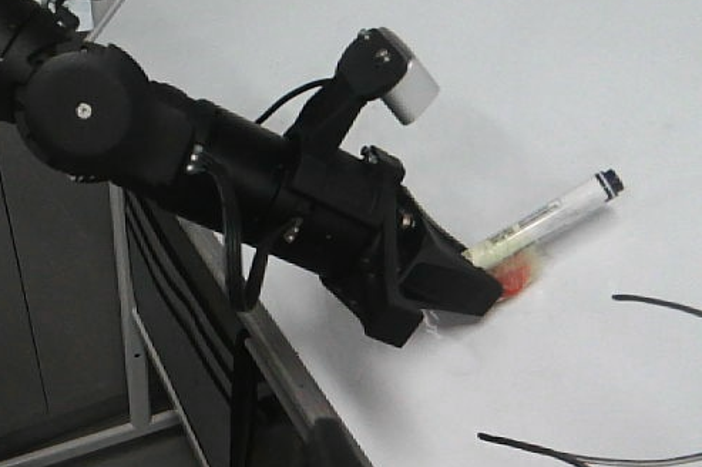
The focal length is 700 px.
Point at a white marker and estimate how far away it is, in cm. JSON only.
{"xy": [564, 211], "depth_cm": 36.9}
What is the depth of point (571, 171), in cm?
39.3
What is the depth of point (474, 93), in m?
0.455
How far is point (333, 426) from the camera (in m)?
0.113
